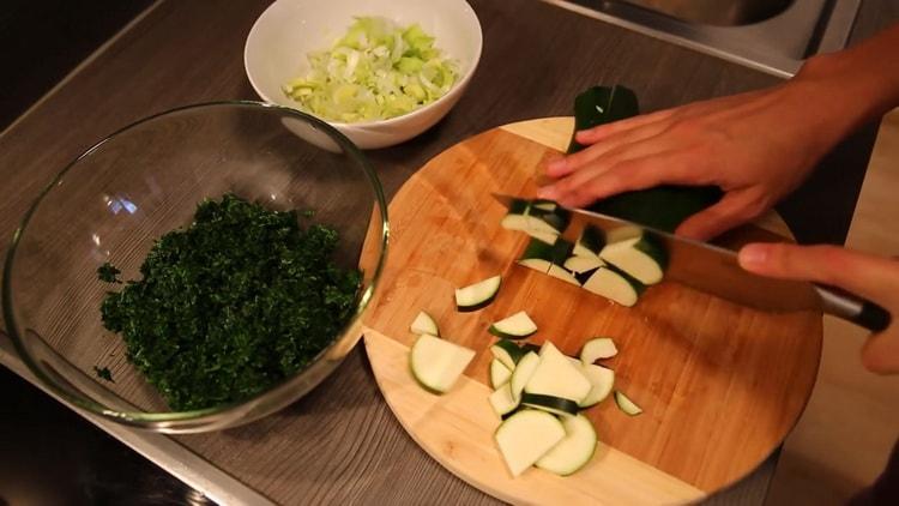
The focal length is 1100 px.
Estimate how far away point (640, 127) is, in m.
0.765
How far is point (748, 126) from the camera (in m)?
0.722
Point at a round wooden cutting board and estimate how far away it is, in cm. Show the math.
Location: (656, 363)
Opposite edges: (390, 245), (774, 446)
Span in the image = √((774 − 390)² + (446 − 245)²) = 433 px
Physical span ≈ 28.0 cm
Depth = focal length × physical span ÷ span in the image = 1100 × 28.0 ÷ 433 = 71.1 cm
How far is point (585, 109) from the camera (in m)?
0.791
